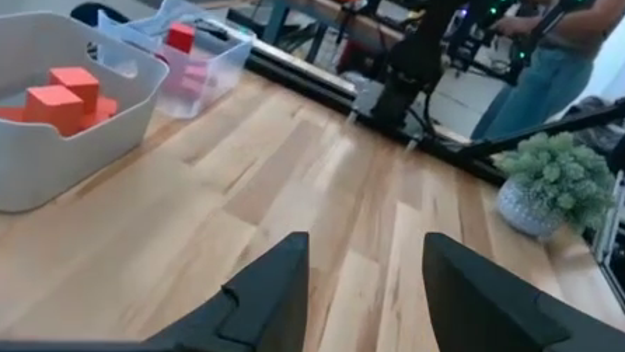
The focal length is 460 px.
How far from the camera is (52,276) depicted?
30.0 centimetres

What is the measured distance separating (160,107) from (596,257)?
25.18 inches

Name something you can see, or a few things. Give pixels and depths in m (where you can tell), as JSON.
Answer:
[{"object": "table", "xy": [344, 222], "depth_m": 0.485}, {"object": "red block", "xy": [178, 38]}]

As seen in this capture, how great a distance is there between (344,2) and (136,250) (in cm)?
161.8

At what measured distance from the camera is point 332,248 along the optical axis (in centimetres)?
43.9

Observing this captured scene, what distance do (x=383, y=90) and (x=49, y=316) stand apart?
1.911 feet

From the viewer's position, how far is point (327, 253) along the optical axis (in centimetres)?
42.9

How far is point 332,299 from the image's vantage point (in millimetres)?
380

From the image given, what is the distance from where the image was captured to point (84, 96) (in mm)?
404

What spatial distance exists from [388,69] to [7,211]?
1.806ft

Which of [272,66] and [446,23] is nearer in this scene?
[446,23]

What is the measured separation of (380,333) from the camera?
367mm

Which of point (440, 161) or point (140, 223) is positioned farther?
point (440, 161)

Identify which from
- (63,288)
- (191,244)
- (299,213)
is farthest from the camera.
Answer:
(299,213)

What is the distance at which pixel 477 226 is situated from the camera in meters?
0.595

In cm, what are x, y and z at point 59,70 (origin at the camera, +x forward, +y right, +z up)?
(40.2, -21.9, 9.1)

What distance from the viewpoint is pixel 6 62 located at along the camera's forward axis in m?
0.427

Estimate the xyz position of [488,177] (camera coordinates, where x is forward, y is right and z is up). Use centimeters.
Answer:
(74.4, 29.4, -0.2)
